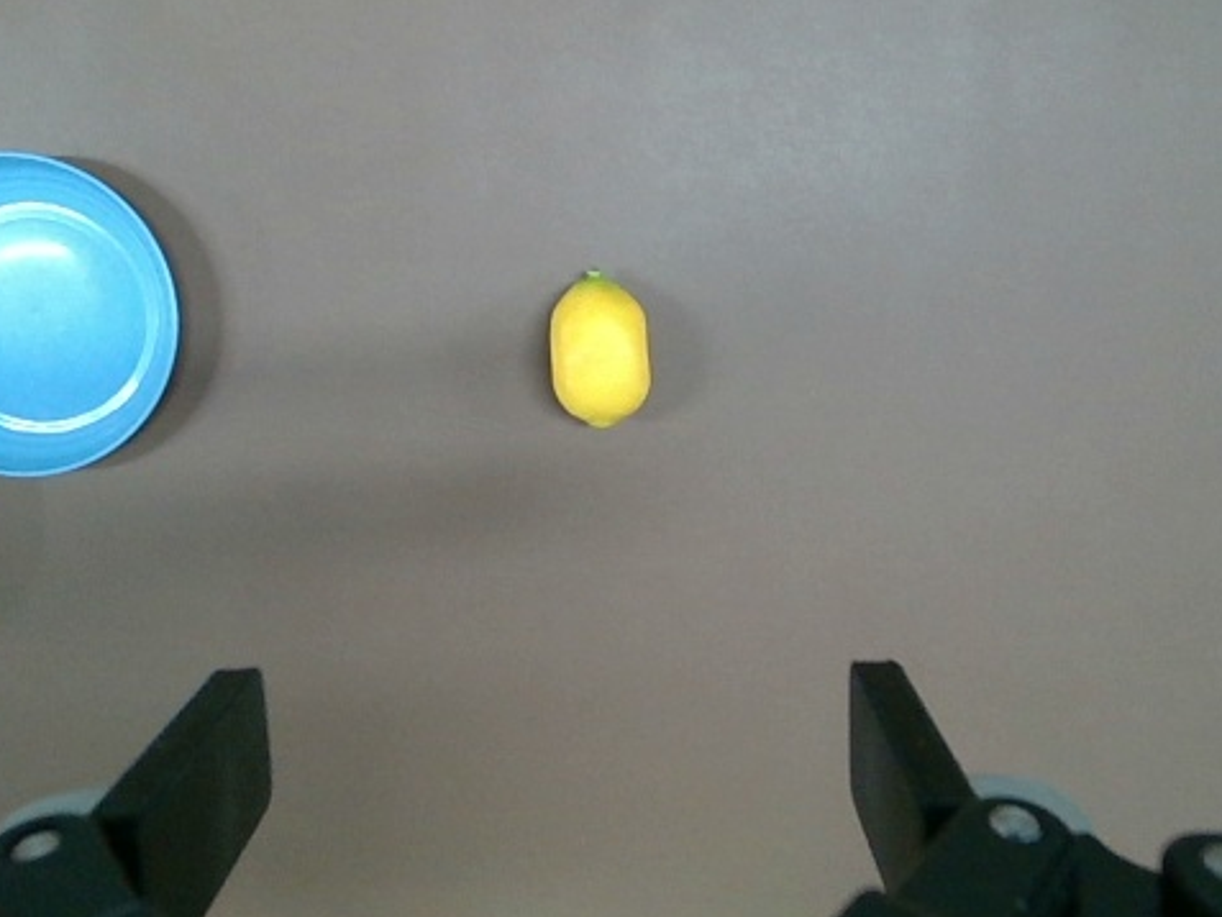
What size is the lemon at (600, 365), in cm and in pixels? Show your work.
Physical size ≈ 9.1 cm
Edges: (600, 272), (600, 429)
Apparent size = 429 - 272 = 157 px
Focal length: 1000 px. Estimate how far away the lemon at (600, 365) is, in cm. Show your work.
Distance = focal length * physical size / apparent size = 1000 * 9.1 / 157 = 58.0 cm
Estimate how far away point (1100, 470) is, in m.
0.63
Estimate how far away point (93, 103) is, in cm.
60.5
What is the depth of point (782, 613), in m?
0.64
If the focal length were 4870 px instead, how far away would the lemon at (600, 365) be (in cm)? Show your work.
Distance = focal length * physical size / apparent size = 4870 * 9.1 / 157 = 282.3 cm
